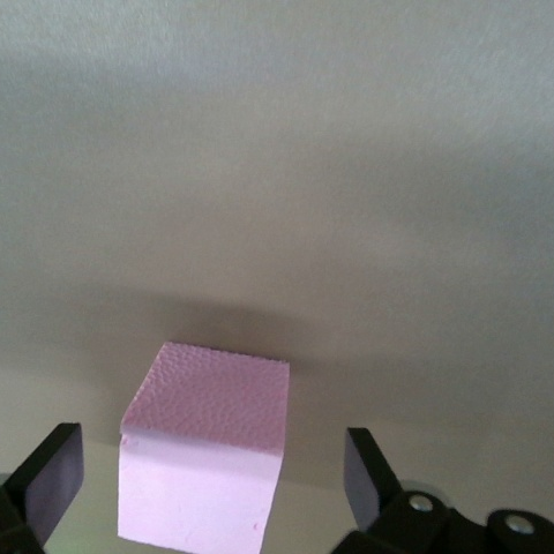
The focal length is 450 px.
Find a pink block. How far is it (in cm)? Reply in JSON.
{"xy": [204, 420], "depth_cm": 16.6}
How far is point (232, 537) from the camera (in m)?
0.172
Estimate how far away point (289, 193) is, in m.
0.178
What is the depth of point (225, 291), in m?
0.199
